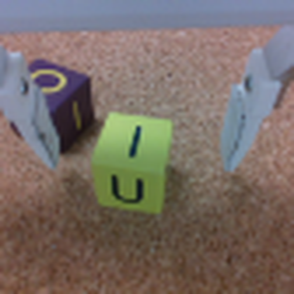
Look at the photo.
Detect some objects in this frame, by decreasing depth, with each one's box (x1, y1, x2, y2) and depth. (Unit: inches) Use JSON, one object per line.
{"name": "purple cube", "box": [28, 60, 94, 150], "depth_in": 7.7}
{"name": "yellow-green cube", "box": [91, 112, 172, 214], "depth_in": 6.8}

